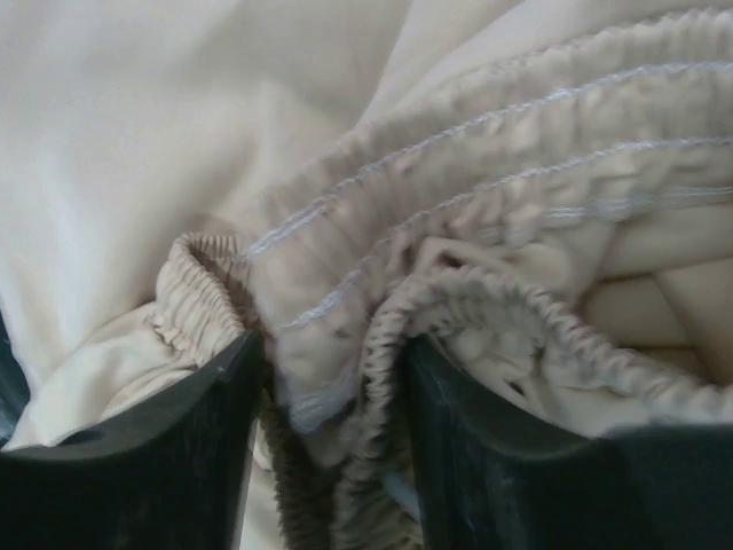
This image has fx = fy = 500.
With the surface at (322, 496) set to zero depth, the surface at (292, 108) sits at 3 centimeters.
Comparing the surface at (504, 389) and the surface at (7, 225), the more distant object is the surface at (7, 225).
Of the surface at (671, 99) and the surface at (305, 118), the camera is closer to the surface at (671, 99).
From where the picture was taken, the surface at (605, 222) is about 12 centimeters away.
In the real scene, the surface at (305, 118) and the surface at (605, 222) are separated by 10 centimeters, point to point.
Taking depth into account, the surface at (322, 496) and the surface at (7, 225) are 16 centimeters apart.
